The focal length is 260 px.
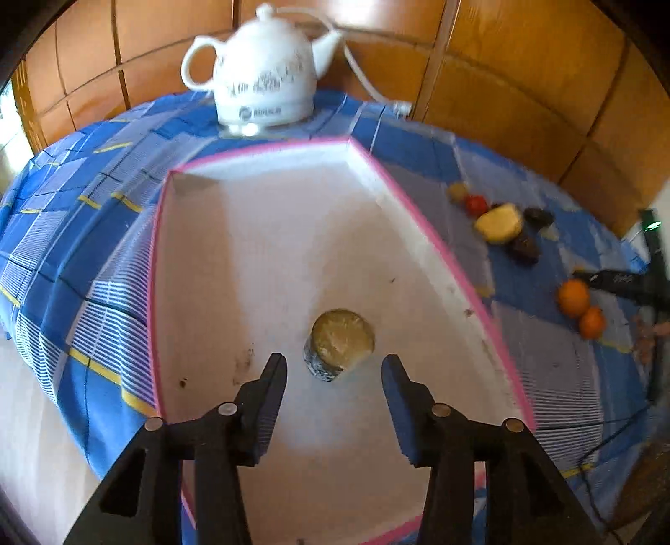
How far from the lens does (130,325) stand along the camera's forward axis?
0.400ft

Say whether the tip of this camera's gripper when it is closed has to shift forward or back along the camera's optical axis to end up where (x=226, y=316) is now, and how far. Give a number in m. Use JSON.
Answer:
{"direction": "forward", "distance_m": 0.021}

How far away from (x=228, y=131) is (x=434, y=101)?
0.374 m

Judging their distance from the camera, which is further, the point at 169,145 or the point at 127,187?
the point at 169,145

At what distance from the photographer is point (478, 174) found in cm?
31.0

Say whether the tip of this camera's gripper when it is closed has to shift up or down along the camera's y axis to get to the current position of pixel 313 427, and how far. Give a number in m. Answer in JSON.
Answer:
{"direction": "down", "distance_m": 0.037}

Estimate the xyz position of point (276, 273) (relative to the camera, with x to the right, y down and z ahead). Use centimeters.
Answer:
(-3.8, -1.3, 17.2)

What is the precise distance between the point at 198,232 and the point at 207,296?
63mm

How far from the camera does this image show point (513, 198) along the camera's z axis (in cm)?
29.8

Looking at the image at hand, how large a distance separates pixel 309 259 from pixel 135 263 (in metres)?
0.132

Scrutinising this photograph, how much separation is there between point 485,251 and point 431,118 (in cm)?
35.0

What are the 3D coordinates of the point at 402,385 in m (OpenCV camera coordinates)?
(0.026, 0.035, 0.090)

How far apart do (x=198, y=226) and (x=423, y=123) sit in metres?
0.460

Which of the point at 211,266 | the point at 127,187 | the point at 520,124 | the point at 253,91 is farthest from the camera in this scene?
the point at 520,124

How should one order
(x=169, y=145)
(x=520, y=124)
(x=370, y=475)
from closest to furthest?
1. (x=370, y=475)
2. (x=169, y=145)
3. (x=520, y=124)

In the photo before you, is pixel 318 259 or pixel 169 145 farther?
pixel 169 145

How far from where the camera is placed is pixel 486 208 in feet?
0.769

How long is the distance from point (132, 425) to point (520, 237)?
35.1 cm

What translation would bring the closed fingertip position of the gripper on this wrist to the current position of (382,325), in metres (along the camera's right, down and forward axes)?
(0.032, -0.014, 0.030)

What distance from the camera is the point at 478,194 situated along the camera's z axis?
27.7cm

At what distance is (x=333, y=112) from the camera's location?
0.353m

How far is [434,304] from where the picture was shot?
173 mm

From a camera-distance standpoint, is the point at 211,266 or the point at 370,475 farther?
the point at 211,266

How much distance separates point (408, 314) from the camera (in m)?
0.167

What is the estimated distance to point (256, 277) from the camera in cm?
16.9

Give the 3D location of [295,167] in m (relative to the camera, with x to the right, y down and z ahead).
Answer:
(-0.038, -0.127, 0.239)

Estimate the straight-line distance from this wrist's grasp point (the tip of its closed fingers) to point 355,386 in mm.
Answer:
24
